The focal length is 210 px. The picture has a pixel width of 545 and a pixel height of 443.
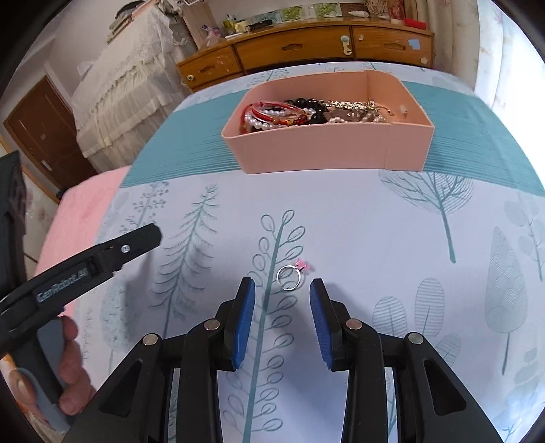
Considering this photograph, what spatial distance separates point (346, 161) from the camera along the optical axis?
188 millimetres

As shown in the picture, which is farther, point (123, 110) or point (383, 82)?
point (123, 110)

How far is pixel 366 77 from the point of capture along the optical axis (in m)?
0.219

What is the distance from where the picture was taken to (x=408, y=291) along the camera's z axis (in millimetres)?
130

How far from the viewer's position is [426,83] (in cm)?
26.1

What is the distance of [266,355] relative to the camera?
134 mm

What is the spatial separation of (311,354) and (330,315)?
0.208 feet

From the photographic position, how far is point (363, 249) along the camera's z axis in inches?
6.06

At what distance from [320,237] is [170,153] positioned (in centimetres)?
28.8

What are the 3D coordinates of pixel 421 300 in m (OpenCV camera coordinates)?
(0.103, 0.050, 0.123)

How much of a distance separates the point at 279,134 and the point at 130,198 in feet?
0.865

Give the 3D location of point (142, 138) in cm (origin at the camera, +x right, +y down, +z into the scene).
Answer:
(-98.2, -67.2, 115.8)

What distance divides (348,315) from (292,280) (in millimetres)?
74

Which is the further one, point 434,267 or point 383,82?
point 383,82

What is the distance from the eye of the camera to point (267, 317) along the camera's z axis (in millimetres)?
148

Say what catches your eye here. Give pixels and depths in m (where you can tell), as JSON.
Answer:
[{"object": "pink charm", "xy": [290, 277], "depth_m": 0.158}, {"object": "pink open box", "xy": [327, 147], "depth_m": 0.177}, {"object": "wooden dresser", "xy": [307, 48]}]

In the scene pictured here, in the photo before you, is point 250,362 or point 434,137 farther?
point 434,137

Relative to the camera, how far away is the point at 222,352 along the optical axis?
0.069 meters
